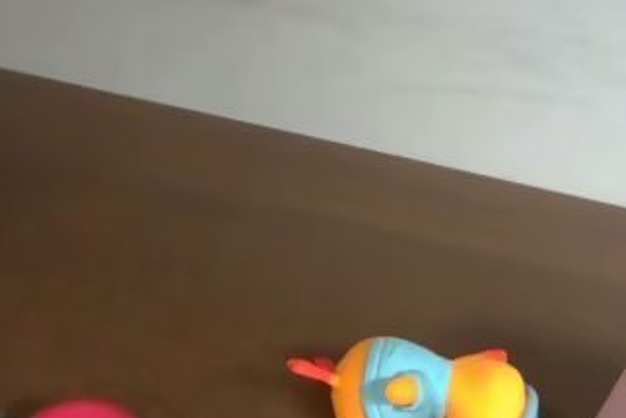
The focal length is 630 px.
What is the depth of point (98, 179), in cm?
48.6
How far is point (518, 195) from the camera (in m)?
0.60
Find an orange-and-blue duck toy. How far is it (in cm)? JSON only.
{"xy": [401, 387], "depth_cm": 28.2}
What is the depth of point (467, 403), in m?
0.29
